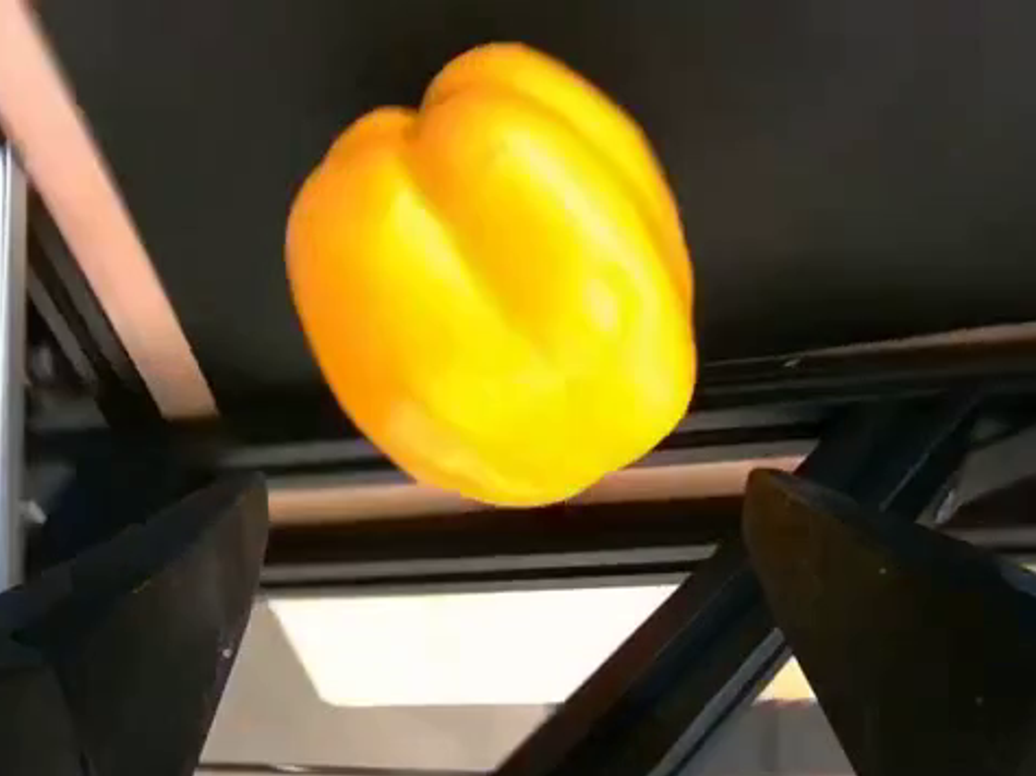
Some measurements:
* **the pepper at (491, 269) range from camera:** 13 centimeters.
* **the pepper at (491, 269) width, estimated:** 8 centimeters.
